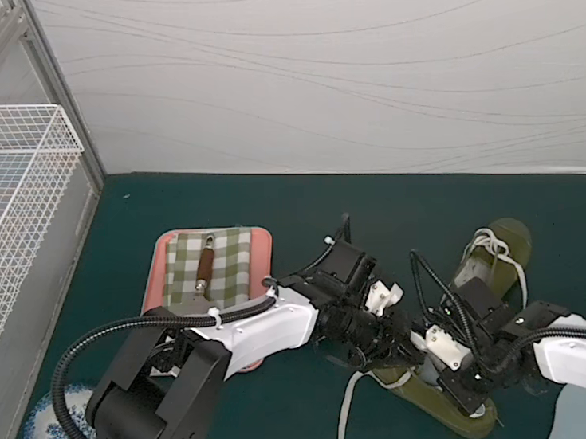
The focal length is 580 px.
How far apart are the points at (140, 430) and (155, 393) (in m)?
0.04
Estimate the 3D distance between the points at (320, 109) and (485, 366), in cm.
62.7
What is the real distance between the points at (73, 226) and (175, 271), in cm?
27.2
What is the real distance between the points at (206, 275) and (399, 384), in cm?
41.1
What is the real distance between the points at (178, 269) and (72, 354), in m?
0.61
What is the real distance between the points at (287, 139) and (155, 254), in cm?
34.6
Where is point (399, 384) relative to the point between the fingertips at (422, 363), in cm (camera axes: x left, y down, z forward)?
3.3, 3.2, 0.5
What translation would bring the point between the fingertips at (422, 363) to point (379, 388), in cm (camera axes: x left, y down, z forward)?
6.4, 4.4, 2.8
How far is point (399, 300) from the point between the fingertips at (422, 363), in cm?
9.9
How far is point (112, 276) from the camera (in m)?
1.07
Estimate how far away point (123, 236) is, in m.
1.14
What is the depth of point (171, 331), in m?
0.54
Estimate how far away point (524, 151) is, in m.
1.23
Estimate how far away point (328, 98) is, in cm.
111.6
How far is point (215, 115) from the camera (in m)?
1.14
